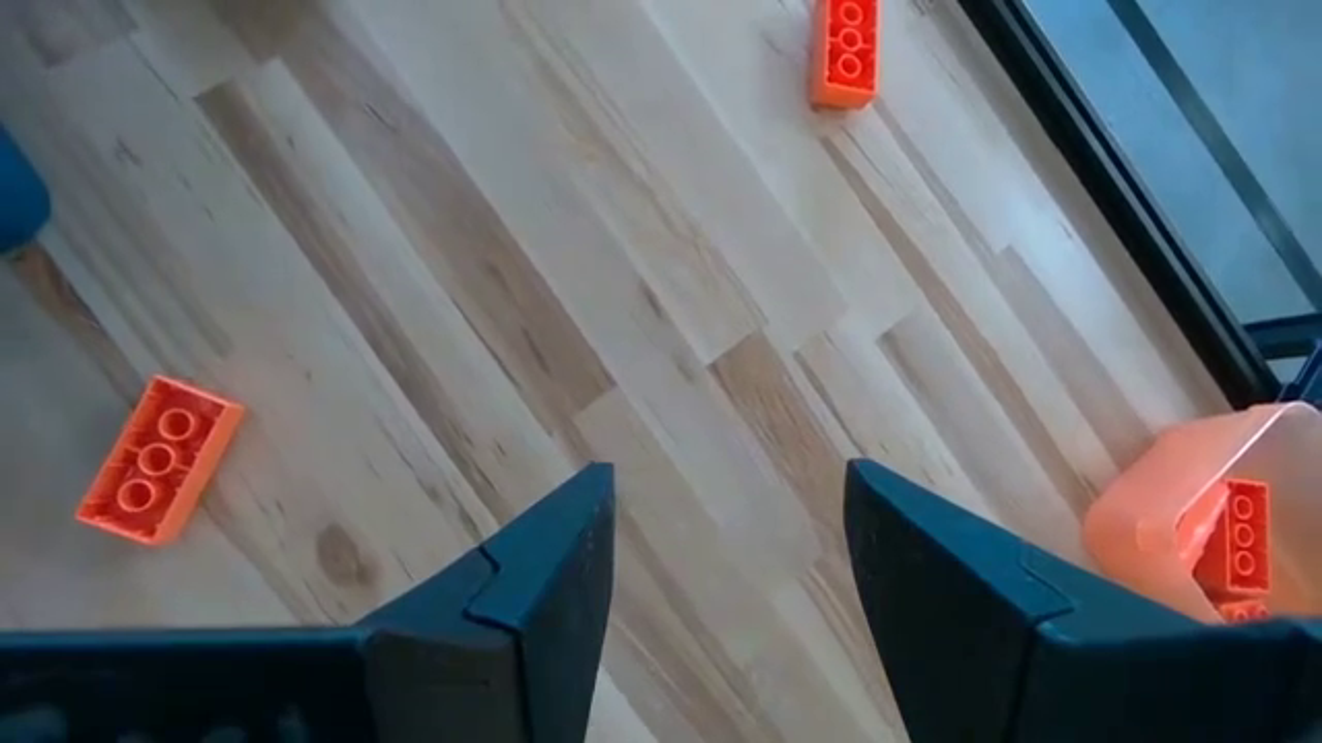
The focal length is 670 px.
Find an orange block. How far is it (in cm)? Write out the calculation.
Position in the image: (139, 502)
Edge pixels: (120, 536), (203, 390)
Apparent size = sqrt((203 - 120)^2 + (536 - 390)^2) = 168 px
True size ≈ 6.6 cm
Distance = focal length * true size / apparent size = 670 * 6.6 / 168 = 26.3 cm
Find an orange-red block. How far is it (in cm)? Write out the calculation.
Position in the image: (1232, 570)
Edge pixels: (1232, 481), (1232, 595)
Apparent size = 595 - 481 = 114 px
True size ≈ 6.7 cm
Distance = focal length * true size / apparent size = 670 * 6.7 / 114 = 39.4 cm
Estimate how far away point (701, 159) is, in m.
0.374
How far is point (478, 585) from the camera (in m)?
0.066
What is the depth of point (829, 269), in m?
0.384
